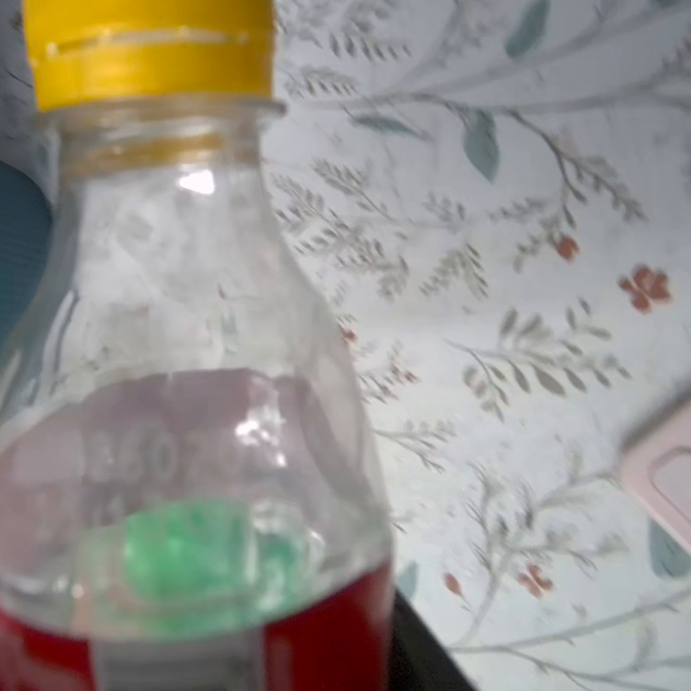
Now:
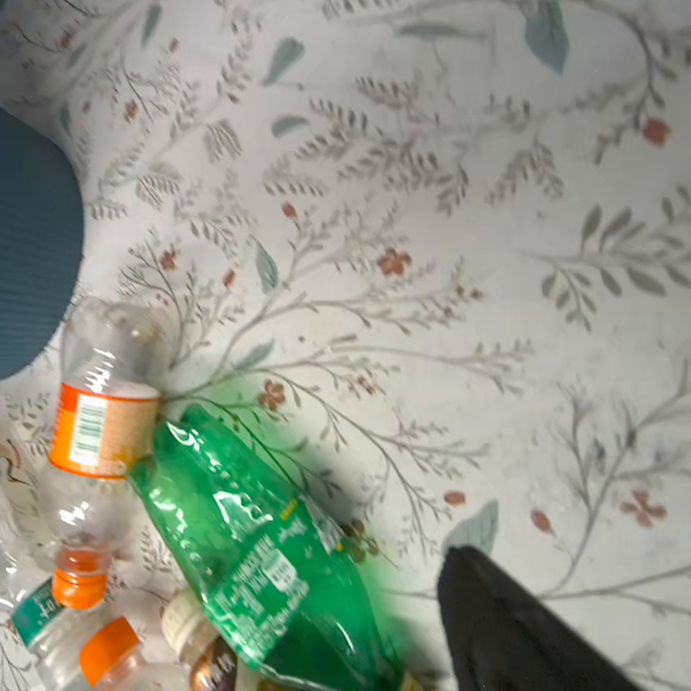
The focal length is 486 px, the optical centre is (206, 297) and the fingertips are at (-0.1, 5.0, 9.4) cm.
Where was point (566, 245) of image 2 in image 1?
[486, 341]
